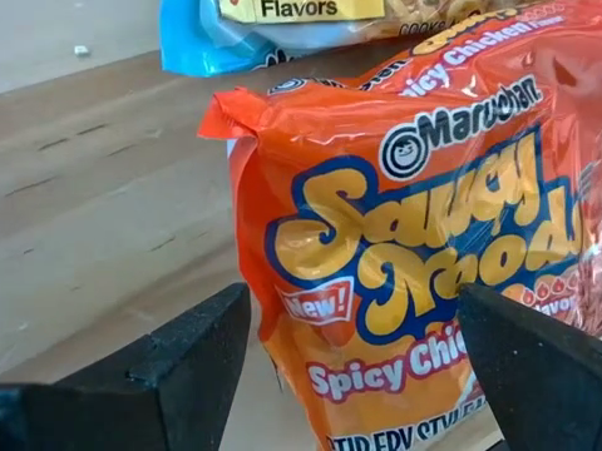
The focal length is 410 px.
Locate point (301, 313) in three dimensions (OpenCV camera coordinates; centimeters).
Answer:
(0.0, 1.9, 8.8)

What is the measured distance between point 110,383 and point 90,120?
7.4 cm

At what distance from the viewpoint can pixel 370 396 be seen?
0.095 meters

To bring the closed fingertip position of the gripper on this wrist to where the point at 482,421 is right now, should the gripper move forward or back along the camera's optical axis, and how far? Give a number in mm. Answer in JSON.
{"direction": "forward", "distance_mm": 62}

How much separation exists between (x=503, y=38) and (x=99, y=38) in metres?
0.100

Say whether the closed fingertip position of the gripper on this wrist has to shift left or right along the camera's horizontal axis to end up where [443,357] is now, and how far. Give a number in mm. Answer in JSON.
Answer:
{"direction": "right", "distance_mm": 20}

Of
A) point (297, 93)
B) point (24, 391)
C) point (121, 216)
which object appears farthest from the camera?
point (121, 216)

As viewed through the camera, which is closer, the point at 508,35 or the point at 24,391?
the point at 24,391

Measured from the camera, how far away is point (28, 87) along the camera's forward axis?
10.1cm

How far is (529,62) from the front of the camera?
0.096 metres

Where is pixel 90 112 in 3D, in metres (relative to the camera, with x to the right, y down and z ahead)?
(-0.054, -0.029, 0.106)

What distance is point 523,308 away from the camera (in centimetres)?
8.5

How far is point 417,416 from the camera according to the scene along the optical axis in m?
0.098

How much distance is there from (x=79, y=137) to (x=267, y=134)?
57 millimetres

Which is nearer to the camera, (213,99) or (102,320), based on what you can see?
(213,99)

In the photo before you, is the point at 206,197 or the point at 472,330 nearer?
the point at 472,330

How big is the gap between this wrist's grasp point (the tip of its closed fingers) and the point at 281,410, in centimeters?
5.7

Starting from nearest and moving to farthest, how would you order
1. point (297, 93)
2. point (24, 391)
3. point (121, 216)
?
point (24, 391) < point (297, 93) < point (121, 216)

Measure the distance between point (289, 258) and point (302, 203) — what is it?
1.2 cm

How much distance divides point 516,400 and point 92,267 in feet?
0.355

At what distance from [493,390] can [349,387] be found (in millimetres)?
32

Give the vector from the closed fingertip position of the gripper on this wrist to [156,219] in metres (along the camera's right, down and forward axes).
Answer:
(-0.055, -0.022, 0.007)

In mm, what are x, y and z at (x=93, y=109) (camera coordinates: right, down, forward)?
(-53, -30, 106)

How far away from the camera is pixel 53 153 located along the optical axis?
0.105 meters

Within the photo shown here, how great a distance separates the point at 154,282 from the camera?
119mm

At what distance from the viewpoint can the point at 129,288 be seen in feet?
0.384

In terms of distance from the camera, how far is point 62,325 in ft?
0.372
